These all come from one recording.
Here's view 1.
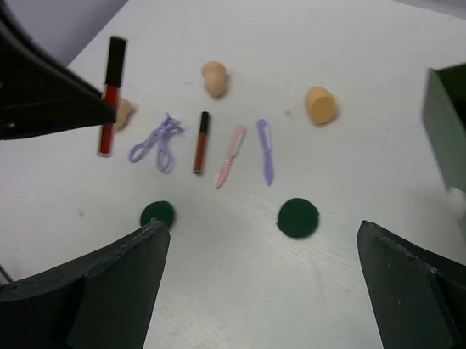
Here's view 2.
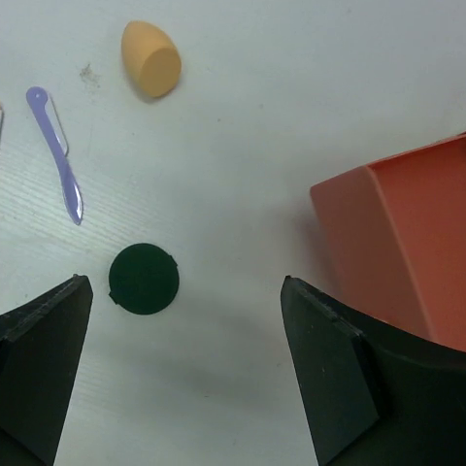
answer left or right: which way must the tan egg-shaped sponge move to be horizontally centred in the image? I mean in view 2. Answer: right
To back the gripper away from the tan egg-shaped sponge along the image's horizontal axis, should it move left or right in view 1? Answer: left
